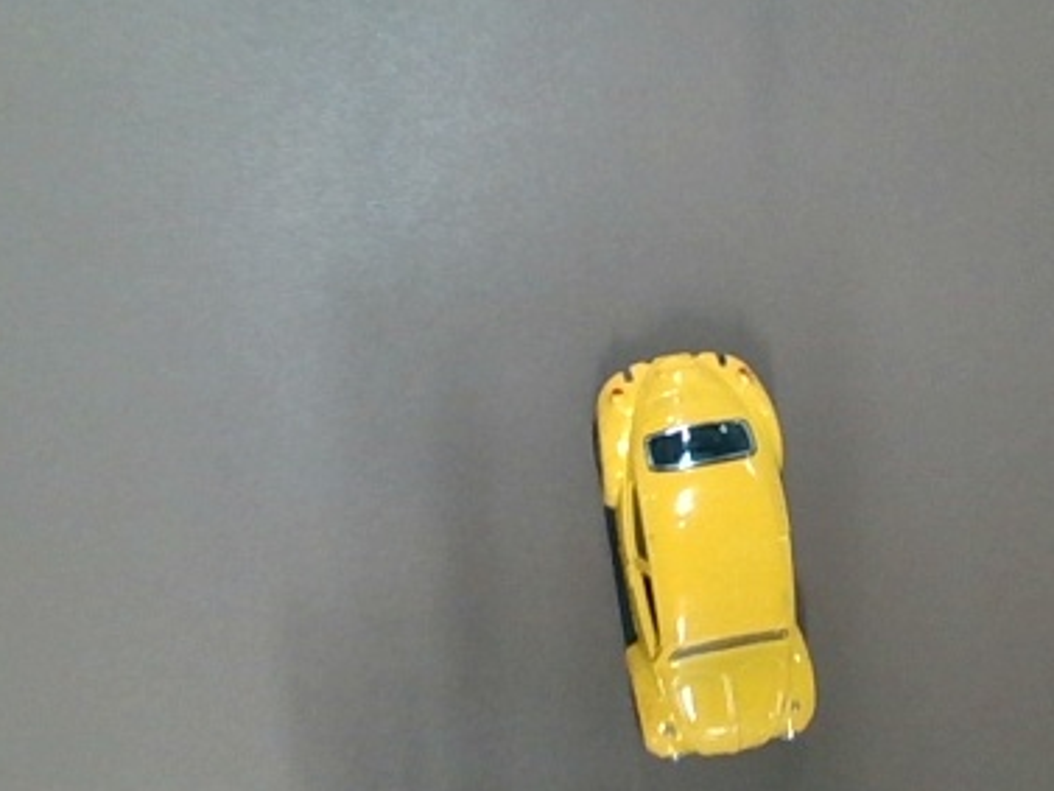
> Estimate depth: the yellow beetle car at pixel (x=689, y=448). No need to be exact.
Somewhere near 27 centimeters.
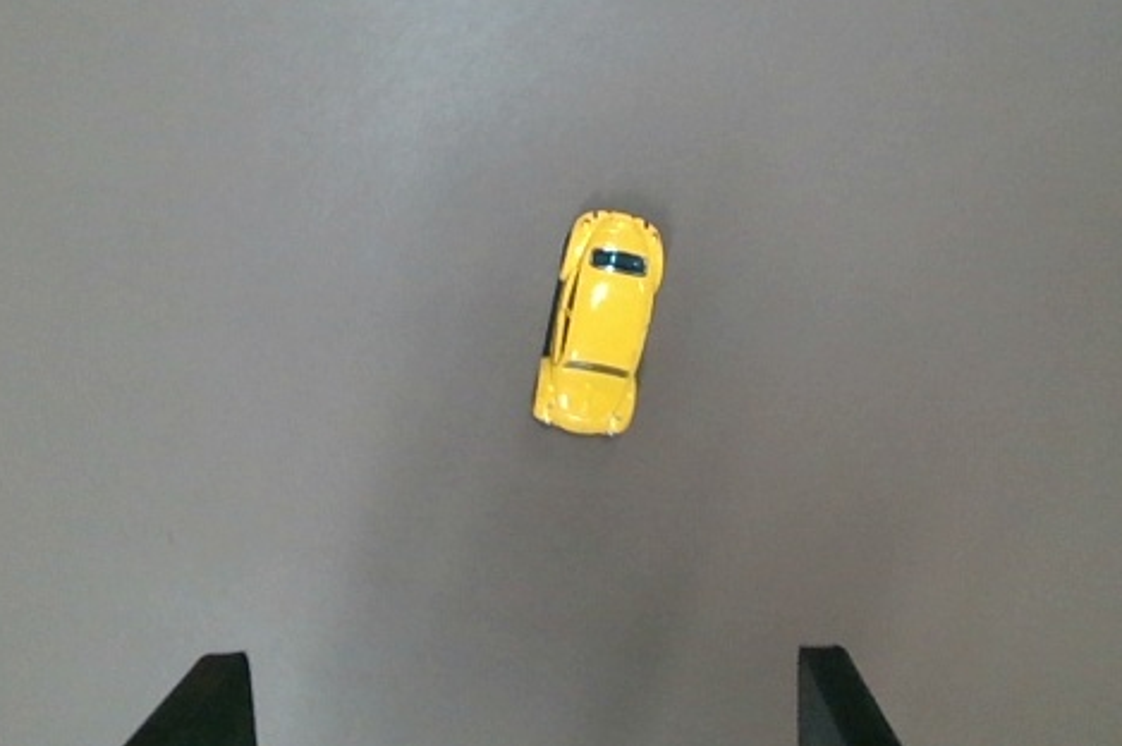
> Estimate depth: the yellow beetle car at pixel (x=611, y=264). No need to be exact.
Somewhere near 42 centimeters.
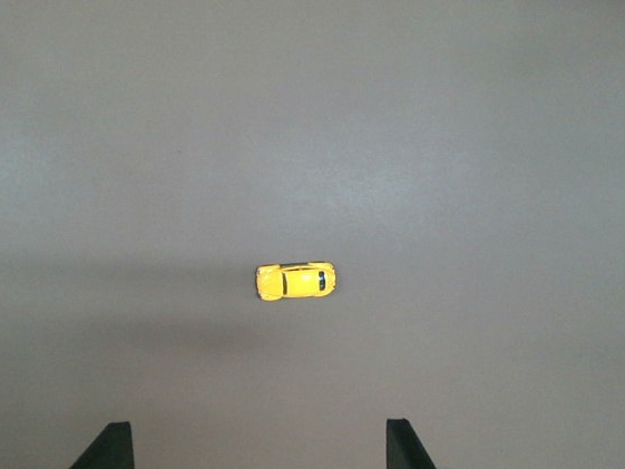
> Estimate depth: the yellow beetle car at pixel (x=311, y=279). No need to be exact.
Somewhere near 57 centimeters.
